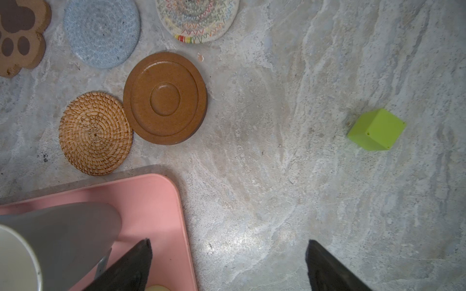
the brown wooden coaster located at (165, 93) grip opening (m):
0.11
the brown wooden coaster located at (165, 93) distance to camera (m):
0.21
nearer of the patterned coaster located at (198, 21) and the green cube located at (377, 128):
green cube
the blue-grey knit round coaster located at (101, 23) distance from lens (m):
0.22
